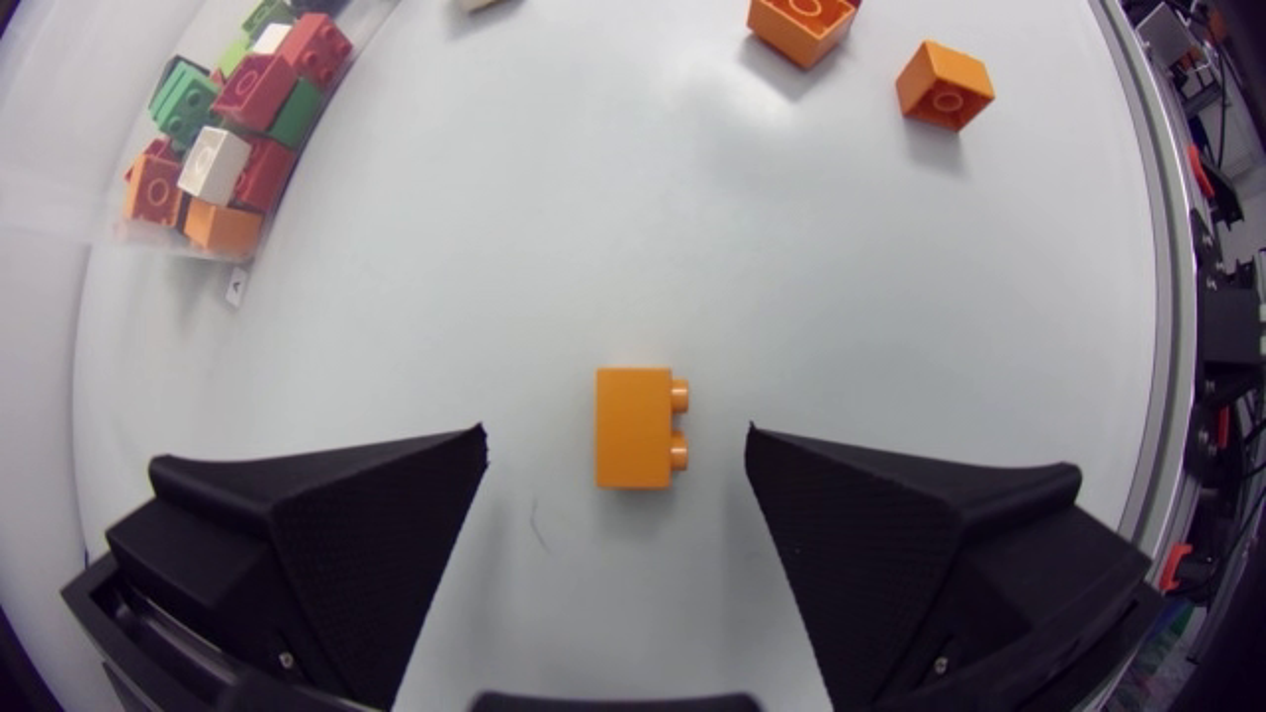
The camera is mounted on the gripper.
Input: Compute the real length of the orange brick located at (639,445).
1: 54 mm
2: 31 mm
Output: 2
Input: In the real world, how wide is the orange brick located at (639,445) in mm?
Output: 19 mm
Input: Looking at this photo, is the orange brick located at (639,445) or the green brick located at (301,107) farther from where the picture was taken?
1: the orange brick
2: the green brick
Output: 2
